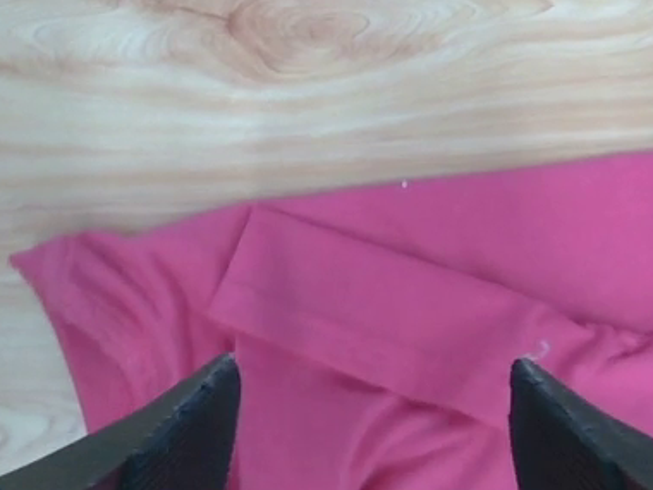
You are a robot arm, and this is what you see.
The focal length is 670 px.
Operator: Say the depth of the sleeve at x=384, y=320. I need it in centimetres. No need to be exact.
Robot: roughly 30cm
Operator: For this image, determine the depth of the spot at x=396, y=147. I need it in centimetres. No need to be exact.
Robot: roughly 31cm
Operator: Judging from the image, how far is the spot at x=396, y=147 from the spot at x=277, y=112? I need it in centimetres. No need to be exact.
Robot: roughly 5cm
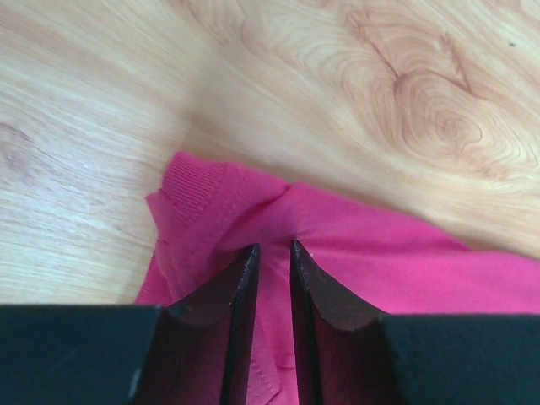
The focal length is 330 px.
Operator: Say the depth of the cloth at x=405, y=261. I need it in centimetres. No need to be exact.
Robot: roughly 18cm
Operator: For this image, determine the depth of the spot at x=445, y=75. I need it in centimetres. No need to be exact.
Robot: roughly 16cm
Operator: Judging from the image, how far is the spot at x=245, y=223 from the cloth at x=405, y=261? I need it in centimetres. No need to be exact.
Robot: roughly 10cm
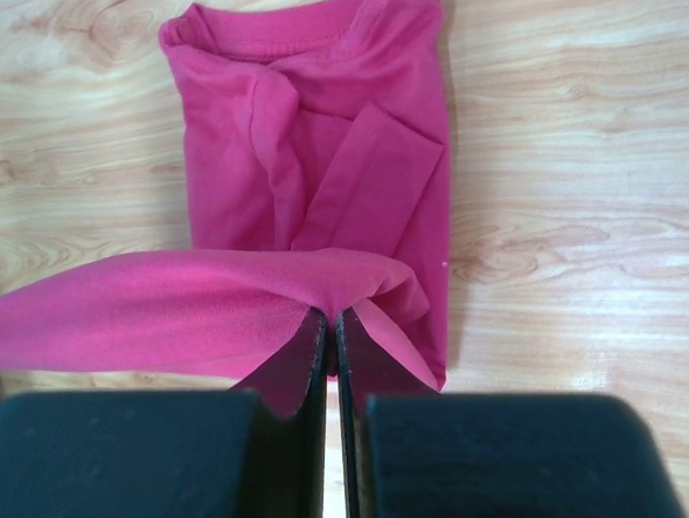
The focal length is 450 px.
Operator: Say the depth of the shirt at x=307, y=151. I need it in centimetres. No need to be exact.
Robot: roughly 27cm
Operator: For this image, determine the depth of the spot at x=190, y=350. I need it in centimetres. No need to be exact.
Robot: roughly 16cm
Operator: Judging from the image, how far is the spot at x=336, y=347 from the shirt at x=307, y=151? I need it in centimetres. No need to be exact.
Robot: roughly 19cm
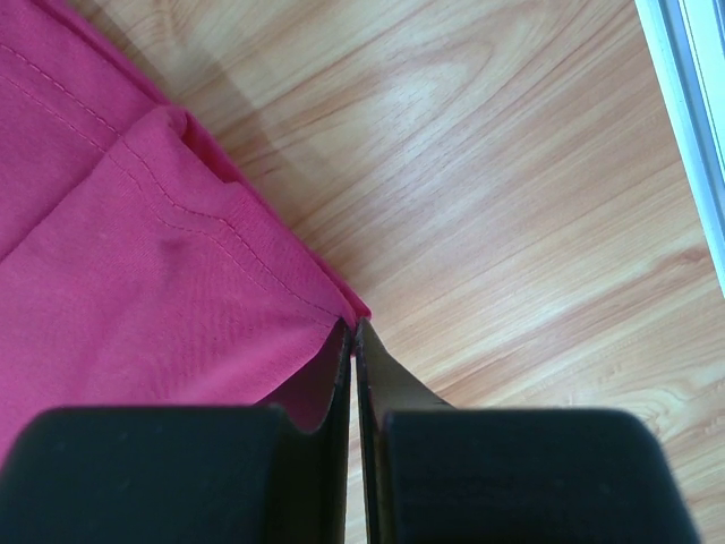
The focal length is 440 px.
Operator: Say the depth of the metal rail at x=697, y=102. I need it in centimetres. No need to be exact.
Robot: roughly 14cm
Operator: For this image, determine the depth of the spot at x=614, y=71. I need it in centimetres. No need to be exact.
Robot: roughly 13cm
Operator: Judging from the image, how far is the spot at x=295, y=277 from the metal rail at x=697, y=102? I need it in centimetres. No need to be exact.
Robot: roughly 14cm
